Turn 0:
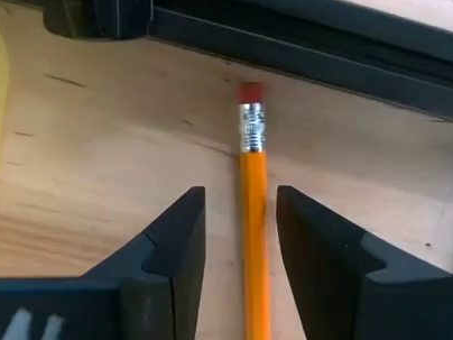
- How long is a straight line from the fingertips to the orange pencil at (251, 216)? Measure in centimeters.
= 0.7
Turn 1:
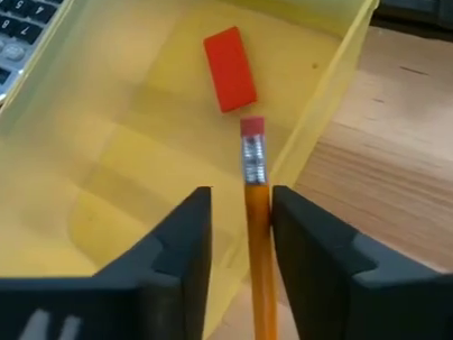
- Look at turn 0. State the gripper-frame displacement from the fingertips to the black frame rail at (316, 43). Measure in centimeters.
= right: 1.6 / up: 4.6 / back: 0.1
